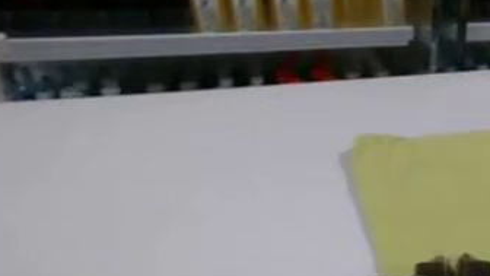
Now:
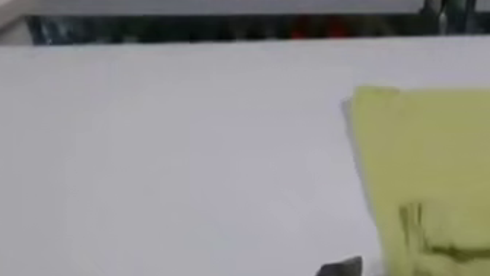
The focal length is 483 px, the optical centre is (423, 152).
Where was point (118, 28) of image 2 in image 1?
[97, 71]
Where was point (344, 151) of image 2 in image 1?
[351, 212]
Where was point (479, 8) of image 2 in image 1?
[469, 38]
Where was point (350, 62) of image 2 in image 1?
[347, 106]
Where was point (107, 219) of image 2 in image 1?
out of view
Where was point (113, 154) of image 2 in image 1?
[86, 229]
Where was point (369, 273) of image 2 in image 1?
out of view
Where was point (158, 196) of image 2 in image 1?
out of view
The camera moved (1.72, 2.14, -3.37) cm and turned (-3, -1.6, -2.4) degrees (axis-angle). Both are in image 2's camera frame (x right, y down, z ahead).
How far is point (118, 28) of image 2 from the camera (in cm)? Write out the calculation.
Match in image 1: (97, 71)
Lens distortion: small
Corrected for the turn = (97, 71) rotated by (3, 1.6, 2.4) degrees = (117, 33)
Shift in y = 33 - 28 = 5 px, too small to triangulate
Depth: about 109.3 cm
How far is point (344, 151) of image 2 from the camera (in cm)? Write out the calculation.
Match in image 1: (351, 212)
Lens distortion: small
Corrected for the turn = (351, 212) rotated by (3, 1.6, 2.4) degrees = (363, 184)
Shift in y = 184 - 151 = 33 px
Pixels from centre = 184 - 152 = 32 px
Depth = (focal length * move down - pixels from centre * move ahead) / shift = (483 * 2.14 - 32 * (-3.37)) / 33 = (1033.62 - (-107.84)) / 33 = 1141.46 / 33 = 34.6 cm
